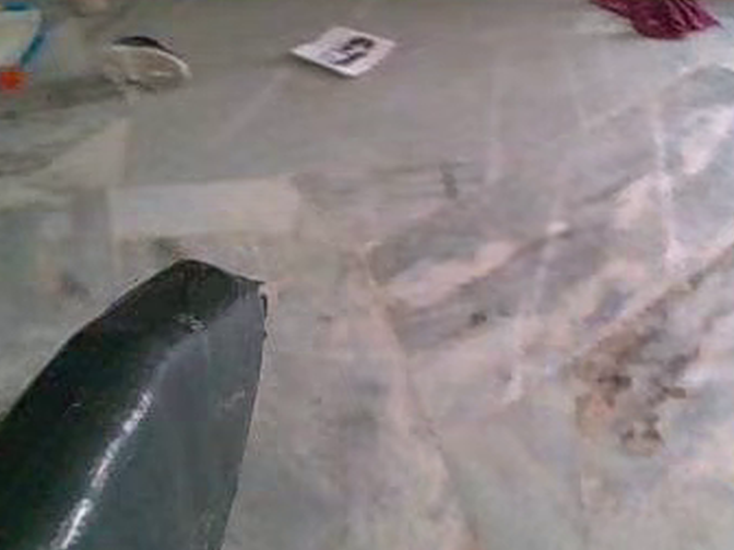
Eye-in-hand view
Question: Compared with pixel x=119, y=516, is pixel x=678, y=306 farther from the camera?
Answer: yes

Question: please estimate depth for pixel x=169, y=308
Answer: Maybe 8.2 cm.

Question: Which one is deeper in the image, pixel x=459, y=308 or pixel x=324, y=544?
Answer: Pixel x=459, y=308 is the more distant one.

Question: distance from camera to pixel x=158, y=424?
Answer: About 7.5 cm from the camera.

Question: How distant is pixel x=158, y=424 from pixel x=119, y=516?
Answer: Approximately 0.9 cm.

Question: How far off is pixel x=51, y=201 from whoever took this picture?
Answer: Its depth is about 135.7 cm.

Question: What is the distance between pixel x=324, y=544 and pixel x=459, y=308, measured point to point?
Answer: I'd say 34.9 cm.

